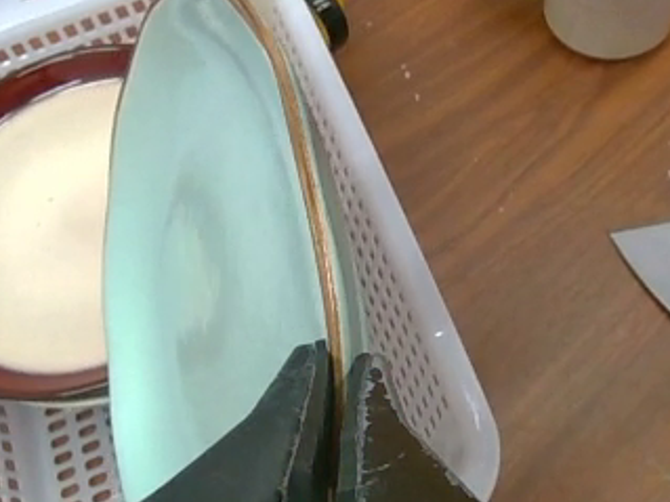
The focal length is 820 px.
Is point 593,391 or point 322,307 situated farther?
point 593,391

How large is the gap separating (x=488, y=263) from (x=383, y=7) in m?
0.21

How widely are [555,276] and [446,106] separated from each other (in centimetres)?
13.5

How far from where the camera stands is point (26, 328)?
402mm

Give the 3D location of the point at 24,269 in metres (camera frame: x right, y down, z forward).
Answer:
(-0.154, 0.009, 0.417)

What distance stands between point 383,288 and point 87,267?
14.6 centimetres

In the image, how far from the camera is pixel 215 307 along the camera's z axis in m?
0.21

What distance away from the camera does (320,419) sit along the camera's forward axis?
0.11m

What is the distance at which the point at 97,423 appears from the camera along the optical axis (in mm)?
461

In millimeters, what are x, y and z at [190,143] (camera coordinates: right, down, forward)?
(-38, -29, 220)

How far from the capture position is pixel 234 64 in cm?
19.5

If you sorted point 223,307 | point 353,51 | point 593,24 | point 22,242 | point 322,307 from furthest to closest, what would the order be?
point 353,51
point 593,24
point 22,242
point 223,307
point 322,307

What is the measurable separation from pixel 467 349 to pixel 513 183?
0.357ft

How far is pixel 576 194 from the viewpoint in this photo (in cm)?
48.1

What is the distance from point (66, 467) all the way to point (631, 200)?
0.35 meters

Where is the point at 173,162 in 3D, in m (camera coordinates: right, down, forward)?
(-0.044, -0.024, 0.229)

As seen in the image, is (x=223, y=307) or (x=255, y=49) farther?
(x=223, y=307)

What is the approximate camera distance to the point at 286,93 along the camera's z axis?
16.1 centimetres

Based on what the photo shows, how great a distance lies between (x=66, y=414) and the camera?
0.47m

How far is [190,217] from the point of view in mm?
222

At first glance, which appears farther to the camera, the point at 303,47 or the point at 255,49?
the point at 303,47

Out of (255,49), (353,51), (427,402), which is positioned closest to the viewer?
(255,49)

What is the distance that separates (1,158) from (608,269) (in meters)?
0.34
